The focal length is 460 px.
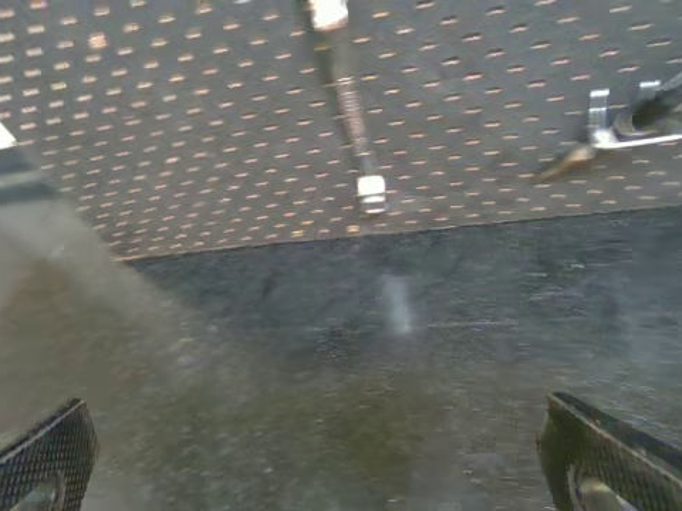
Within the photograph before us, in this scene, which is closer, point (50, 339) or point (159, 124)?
point (159, 124)

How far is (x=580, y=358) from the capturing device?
13.14 inches

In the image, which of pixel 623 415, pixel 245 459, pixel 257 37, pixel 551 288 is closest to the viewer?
pixel 257 37

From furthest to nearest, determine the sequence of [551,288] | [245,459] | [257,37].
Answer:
[551,288] → [245,459] → [257,37]

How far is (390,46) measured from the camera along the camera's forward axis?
28.8 cm

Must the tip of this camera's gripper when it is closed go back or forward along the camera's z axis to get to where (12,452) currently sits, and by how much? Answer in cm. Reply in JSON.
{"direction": "back", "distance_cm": 2.4}

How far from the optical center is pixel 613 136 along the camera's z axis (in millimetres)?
299

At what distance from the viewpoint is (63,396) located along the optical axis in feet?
1.314

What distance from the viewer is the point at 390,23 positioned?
277 millimetres

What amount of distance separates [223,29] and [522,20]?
17.7 cm

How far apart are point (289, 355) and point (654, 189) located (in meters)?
0.311

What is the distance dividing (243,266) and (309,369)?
0.422 feet

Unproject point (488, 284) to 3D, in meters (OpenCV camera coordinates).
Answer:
(0.117, 0.023, 0.379)

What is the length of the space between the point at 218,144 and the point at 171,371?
20.0cm

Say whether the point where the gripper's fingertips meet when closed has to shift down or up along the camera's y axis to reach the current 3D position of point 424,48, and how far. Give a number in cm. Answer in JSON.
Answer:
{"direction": "up", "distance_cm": 16.3}

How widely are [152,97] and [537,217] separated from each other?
321mm

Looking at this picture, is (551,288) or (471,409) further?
(551,288)

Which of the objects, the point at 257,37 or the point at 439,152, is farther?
the point at 439,152

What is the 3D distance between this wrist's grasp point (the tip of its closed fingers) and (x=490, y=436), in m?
0.261

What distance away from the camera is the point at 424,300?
1.257 ft

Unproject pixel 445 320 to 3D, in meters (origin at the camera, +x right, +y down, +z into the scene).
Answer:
(0.081, 0.051, 0.371)

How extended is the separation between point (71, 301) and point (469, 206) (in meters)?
0.406

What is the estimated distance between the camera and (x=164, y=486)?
13.35 inches

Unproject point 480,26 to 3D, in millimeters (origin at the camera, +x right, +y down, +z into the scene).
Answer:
(81, -134, 276)

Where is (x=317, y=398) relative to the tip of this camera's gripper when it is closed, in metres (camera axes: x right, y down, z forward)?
(-0.011, 0.075, 0.260)

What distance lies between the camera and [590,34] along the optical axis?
0.278m

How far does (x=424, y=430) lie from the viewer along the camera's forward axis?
0.328 meters
